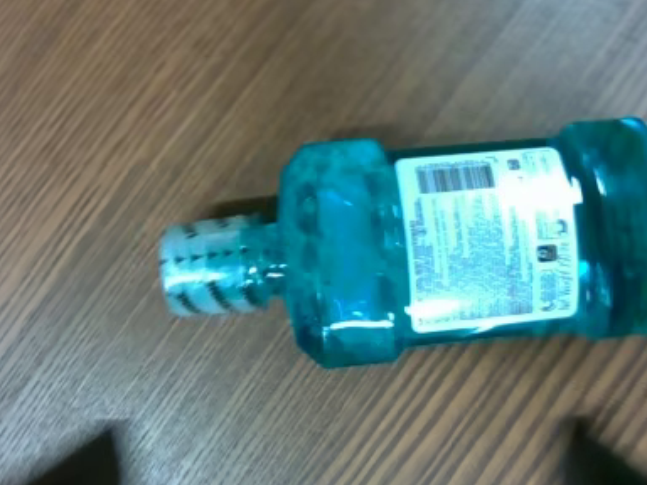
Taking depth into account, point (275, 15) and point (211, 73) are 3.3 cm apart.
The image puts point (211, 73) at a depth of 20.9 cm.
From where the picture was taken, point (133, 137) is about 20.8 cm away.
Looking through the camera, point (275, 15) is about 21.1 cm away.
